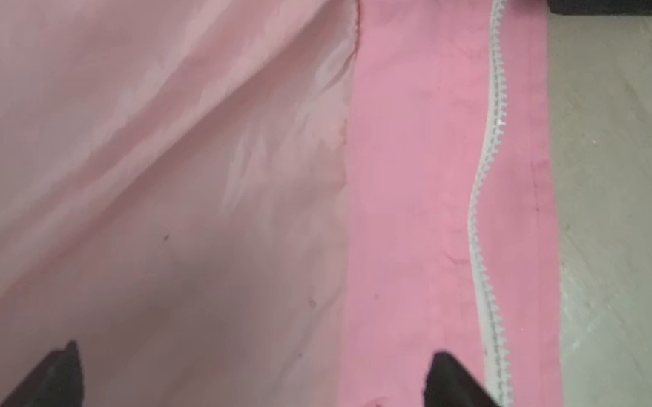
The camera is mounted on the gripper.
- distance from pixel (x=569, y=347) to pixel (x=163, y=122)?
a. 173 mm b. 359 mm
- a
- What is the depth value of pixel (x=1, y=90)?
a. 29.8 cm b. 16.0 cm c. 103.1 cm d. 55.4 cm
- b
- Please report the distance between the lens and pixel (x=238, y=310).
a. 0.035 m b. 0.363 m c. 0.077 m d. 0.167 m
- d
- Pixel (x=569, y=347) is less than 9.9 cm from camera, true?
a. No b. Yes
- a
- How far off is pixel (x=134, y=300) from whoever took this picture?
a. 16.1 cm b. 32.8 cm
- a
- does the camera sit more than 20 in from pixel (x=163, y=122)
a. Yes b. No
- b
